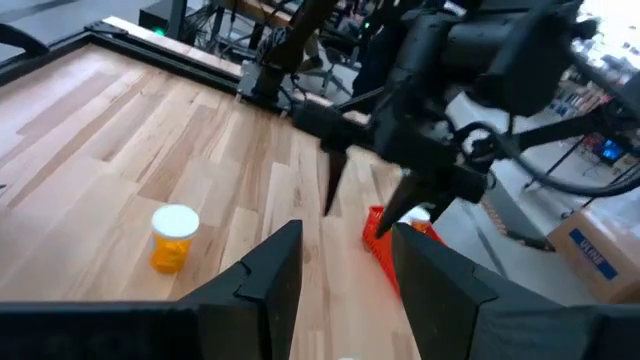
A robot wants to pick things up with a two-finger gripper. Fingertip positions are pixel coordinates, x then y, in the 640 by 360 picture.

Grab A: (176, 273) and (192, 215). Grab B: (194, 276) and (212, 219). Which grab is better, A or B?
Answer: A

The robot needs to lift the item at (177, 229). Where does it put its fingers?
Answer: [[138, 234], [203, 243]]

